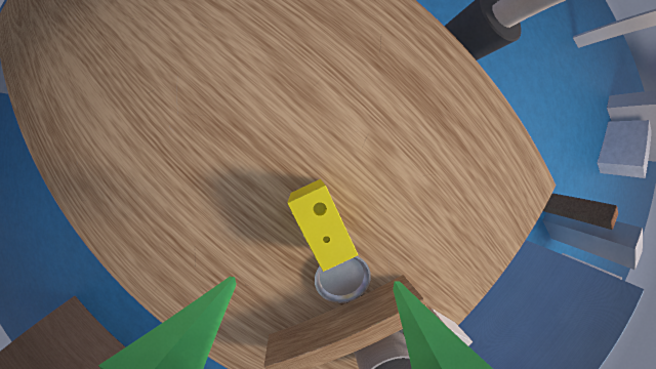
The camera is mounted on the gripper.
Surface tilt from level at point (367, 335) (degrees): 1°
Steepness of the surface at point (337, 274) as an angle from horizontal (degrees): 0°
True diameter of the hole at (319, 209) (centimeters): 1.2 centimetres
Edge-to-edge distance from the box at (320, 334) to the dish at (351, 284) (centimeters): 0.6 centimetres
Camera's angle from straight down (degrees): 8°
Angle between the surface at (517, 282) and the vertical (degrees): 0°
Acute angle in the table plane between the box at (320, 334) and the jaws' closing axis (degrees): 26°
